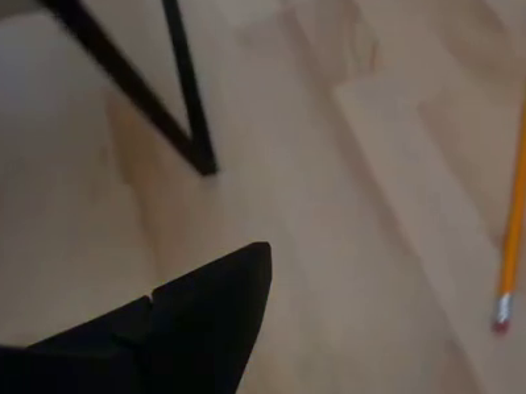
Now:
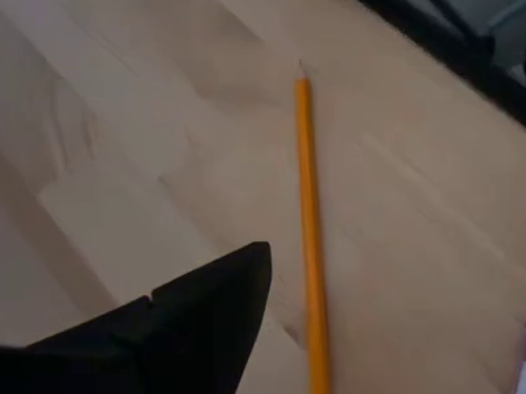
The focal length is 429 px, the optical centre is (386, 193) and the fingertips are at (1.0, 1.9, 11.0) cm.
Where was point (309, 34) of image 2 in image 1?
out of view
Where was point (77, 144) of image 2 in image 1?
[365, 60]
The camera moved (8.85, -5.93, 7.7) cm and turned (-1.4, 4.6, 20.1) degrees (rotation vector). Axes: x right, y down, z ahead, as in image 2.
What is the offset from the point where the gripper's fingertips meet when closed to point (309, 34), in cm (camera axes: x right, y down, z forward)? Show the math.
In image 1: out of view, so can't triangulate
Estimated depth ≈ 24.1 cm
Right of the camera = (x - centre x) × depth / focal length = (309 - 386) × 24.1 / 429 = -4.3 cm
Down from the camera = (y - centre y) × depth / focal length = (34 - 193) × 24.1 / 429 = -8.9 cm
From the fingertips = (right, down, depth) - fingertips = (-4.3, -8.9, 24.1) - (1.0, 1.9, 11.0) = (-5.3, -10.8, 13.1) cm
Between the fingers? no
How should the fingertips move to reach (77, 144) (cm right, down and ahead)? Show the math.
In image 1: (365, 60)
Lens distortion: small
With the camera's turn undone = (365, 60) rotated by (1.4, -4.6, -20.1) degrees = (283, 69)
Disparity in x = 283 - 77 = 206 px
Pixels from centre = 283 - 386 = -103 px
Depth = (focal length × move right - pixels from centre × move ahead) / disparity = (429 × 8.85 - (-103) × 7.7) / 206 = (3796.65 - (-793.1)) / 206 = 4589.75 / 206 = 22.3 cm
Right of the camera ≈ -16.3 cm
Down from the camera ≈ -2.6 cm
From the fingertips = (right, down, depth) - fingertips = (-16.3, -2.6, 22.3) - (1.0, 1.9, 11.0) = (-17.3, -4.5, 11.3) cm
Between the fingers? no
